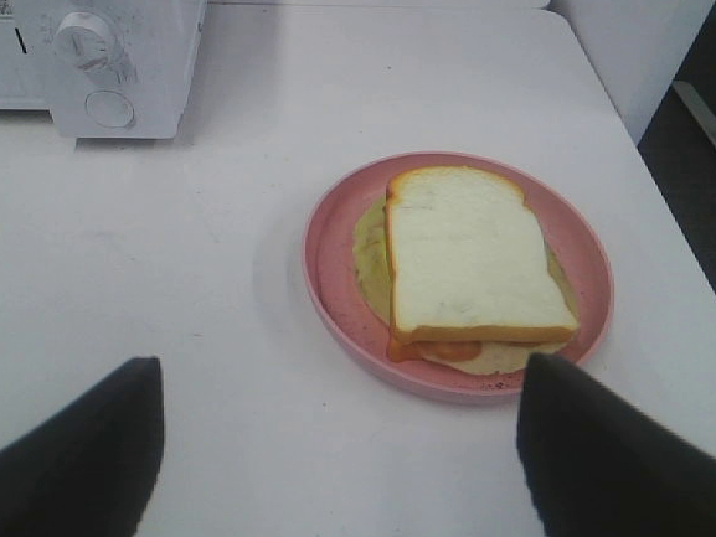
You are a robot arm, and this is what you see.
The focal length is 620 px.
Point (x=243, y=13) appears at a camera distance of 25.8 inches.
Point (x=152, y=70) appears at a camera distance of 17.6 inches.
Point (x=624, y=166) appears at a camera distance of 21.5 inches.
Point (x=289, y=297) appears at a camera distance of 17.1 inches.
Point (x=88, y=444) appears at a camera distance of 3.4 inches.
Point (x=328, y=29) appears at a camera distance of 25.5 inches.
